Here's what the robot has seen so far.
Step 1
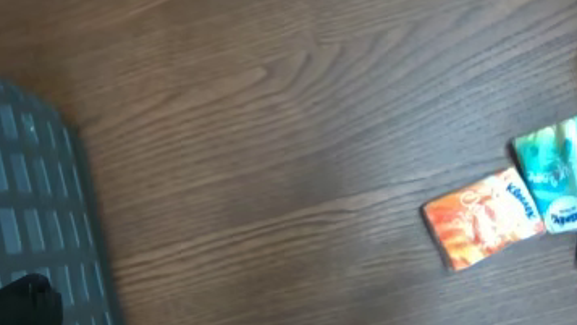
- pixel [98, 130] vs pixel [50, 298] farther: pixel [98, 130]
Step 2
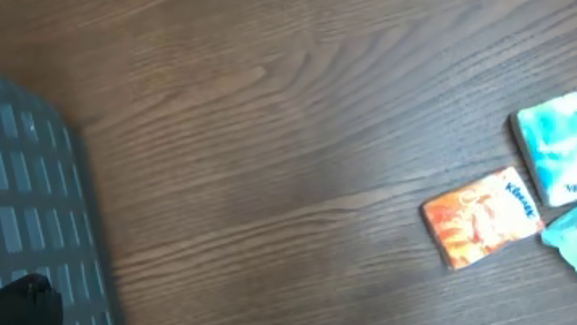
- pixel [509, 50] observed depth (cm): 40.3
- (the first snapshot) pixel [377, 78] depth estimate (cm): 42.0
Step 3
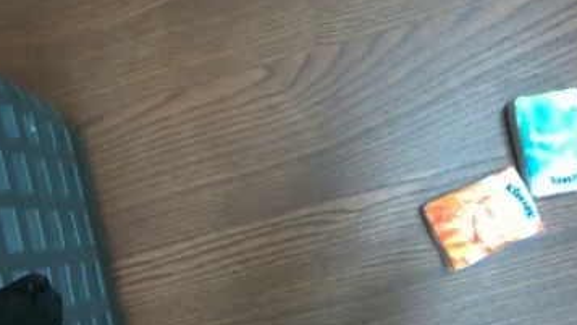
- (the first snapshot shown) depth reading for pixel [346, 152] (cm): 42.0
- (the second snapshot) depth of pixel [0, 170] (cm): 32.0
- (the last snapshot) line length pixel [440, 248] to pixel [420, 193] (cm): 4.4
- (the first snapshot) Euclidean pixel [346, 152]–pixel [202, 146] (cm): 11.9
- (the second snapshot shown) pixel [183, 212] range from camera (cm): 44.4
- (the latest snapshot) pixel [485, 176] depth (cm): 39.9
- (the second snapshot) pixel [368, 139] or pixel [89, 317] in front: pixel [89, 317]
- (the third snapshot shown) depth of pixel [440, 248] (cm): 40.1
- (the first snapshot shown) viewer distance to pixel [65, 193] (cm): 38.7
